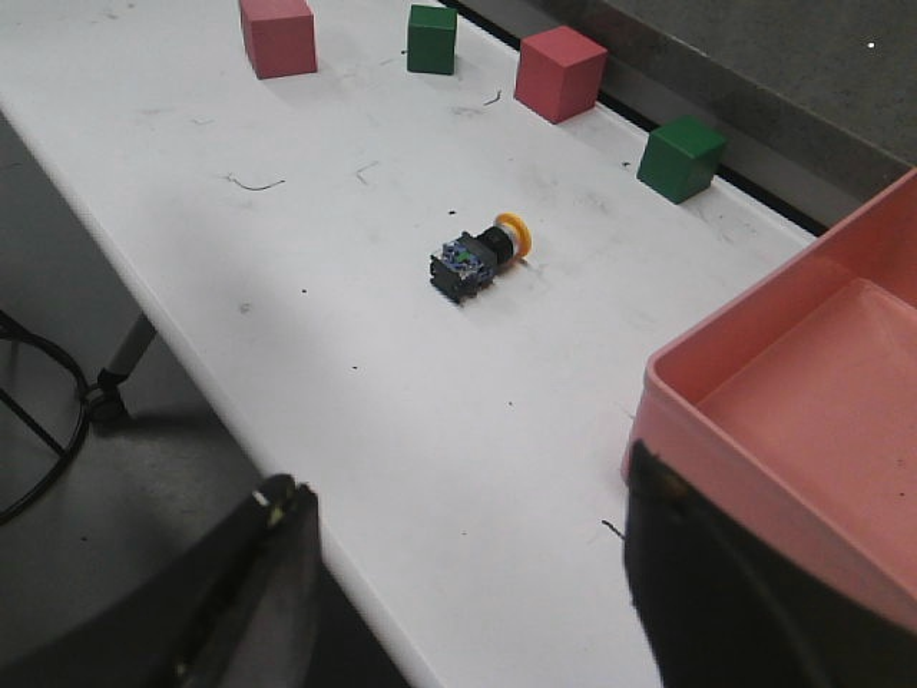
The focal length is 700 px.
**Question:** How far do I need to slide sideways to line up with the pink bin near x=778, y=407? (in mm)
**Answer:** Best guess: 214 mm right.

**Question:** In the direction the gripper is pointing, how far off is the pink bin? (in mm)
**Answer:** 335 mm or so.

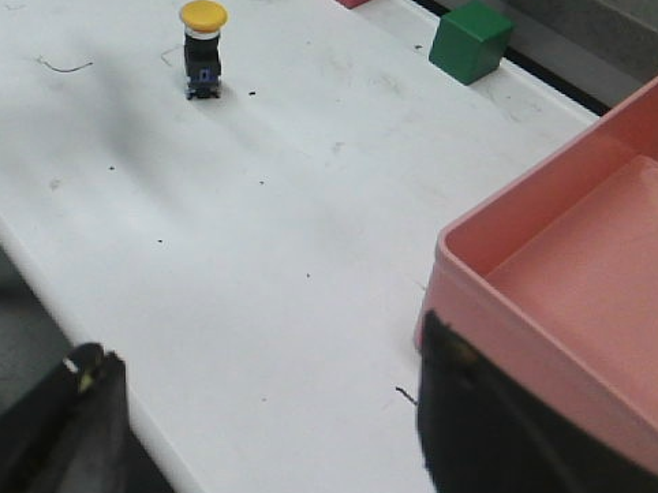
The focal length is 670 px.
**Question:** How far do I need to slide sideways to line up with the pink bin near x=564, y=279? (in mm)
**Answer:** Best guess: 214 mm right.

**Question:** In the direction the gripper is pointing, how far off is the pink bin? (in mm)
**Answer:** 334 mm or so.

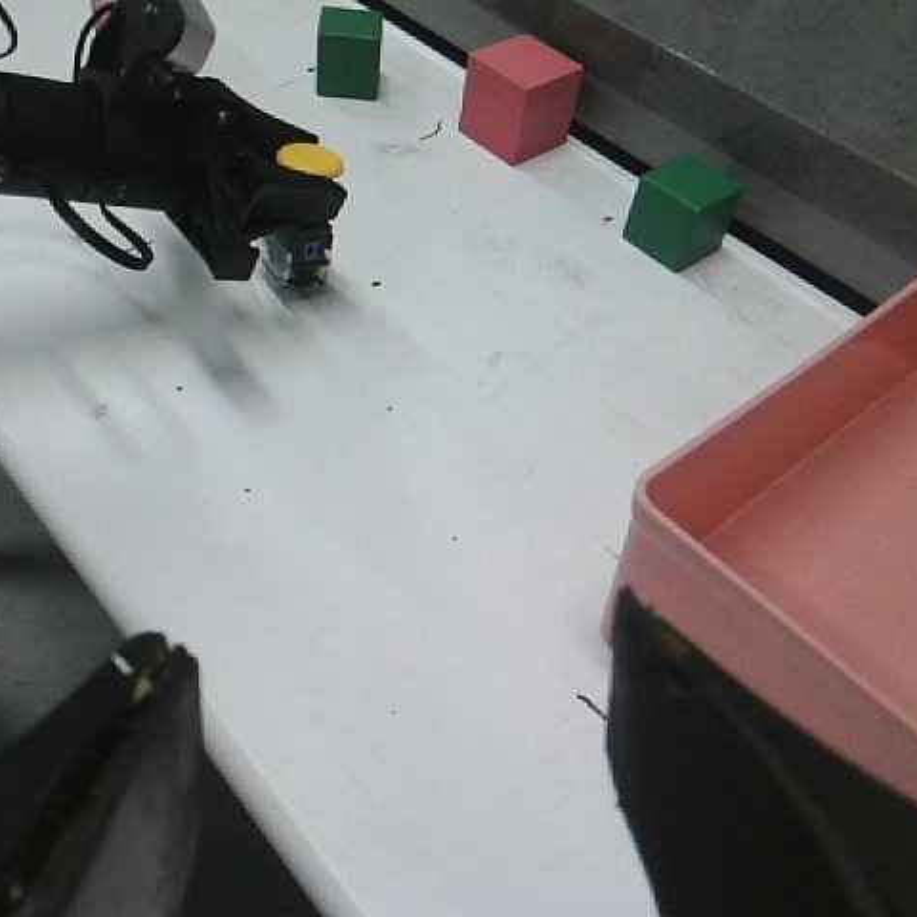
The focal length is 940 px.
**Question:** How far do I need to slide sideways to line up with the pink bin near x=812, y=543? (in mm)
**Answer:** Best guess: 214 mm right.

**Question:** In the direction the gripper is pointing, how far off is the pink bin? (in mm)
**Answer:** 334 mm or so.

